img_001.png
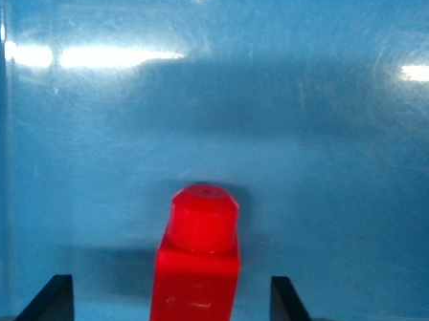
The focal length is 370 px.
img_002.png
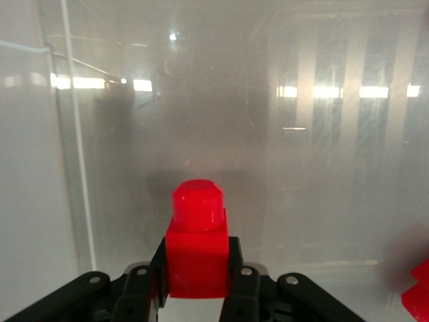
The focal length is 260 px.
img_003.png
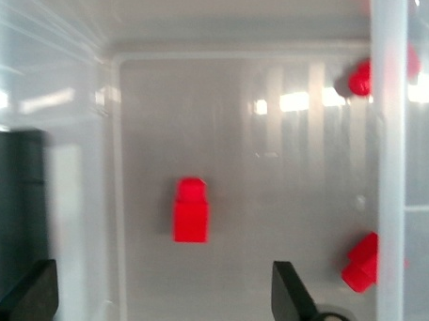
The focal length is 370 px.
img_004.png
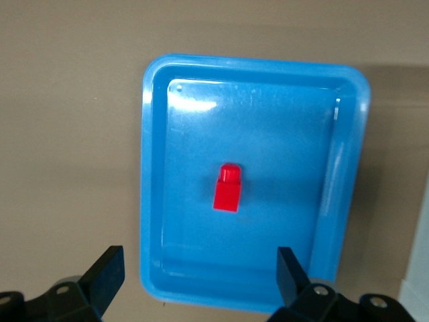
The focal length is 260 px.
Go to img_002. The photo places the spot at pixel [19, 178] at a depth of 17.2 cm.
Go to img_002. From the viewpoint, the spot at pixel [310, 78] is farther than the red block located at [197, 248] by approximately 3.3 cm.
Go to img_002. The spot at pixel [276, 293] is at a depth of 10.9 cm.
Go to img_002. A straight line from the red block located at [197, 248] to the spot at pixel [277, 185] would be 7.6 cm long.
